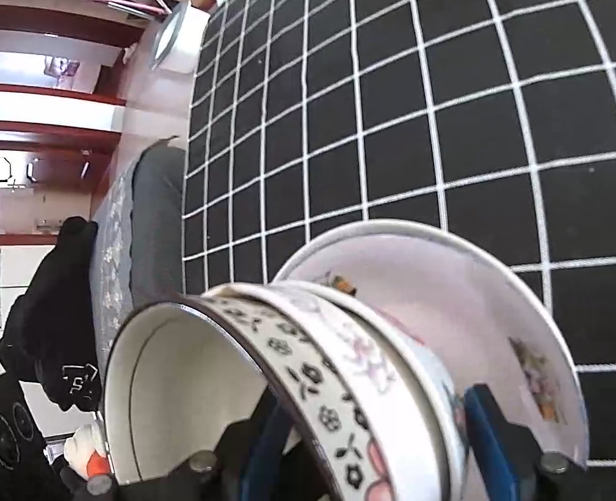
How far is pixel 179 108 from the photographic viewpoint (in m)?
1.631

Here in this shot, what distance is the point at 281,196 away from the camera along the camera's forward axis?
0.883 feet

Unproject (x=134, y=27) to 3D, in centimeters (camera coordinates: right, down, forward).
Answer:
(-164.3, -199.7, 265.5)

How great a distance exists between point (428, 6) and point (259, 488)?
24.9 cm

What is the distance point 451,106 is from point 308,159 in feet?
0.348

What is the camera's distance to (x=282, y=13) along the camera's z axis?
0.977 ft

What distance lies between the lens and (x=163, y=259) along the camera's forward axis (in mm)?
615

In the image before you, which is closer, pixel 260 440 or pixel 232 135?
pixel 260 440

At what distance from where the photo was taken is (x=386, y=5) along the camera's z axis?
8.27 inches

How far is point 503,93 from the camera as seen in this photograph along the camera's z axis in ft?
0.500

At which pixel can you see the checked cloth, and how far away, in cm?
(558,121), 13.2 cm

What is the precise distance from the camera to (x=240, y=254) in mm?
302

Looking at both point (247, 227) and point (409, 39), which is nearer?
point (409, 39)

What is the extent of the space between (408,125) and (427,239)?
0.087m

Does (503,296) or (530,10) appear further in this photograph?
(530,10)

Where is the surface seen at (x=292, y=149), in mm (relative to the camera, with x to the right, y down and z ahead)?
(-13, -73, 263)

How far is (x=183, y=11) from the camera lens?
1262 mm

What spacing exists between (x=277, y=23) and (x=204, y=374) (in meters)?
0.306
